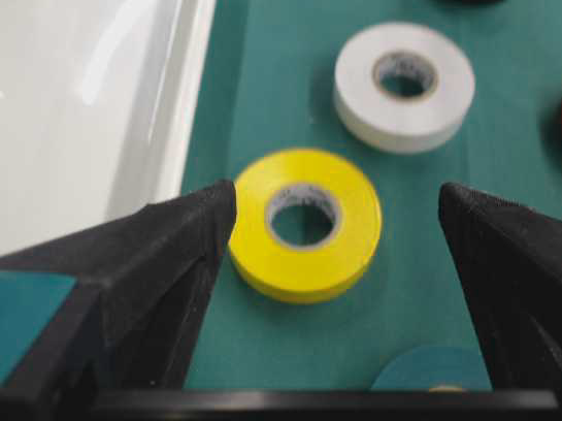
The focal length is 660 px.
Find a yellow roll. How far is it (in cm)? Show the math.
Location: (351, 225)
Opposite edges: (298, 303), (314, 150)
Size in the image = √((314 - 298)² + (303 - 150)²) = 154 px
True size ≈ 7.5 cm
Distance = focal length · true size / size in the image = 660 · 7.5 / 154 = 32.1 cm
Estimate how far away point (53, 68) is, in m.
0.36
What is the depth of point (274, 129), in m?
0.35
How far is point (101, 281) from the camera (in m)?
0.10
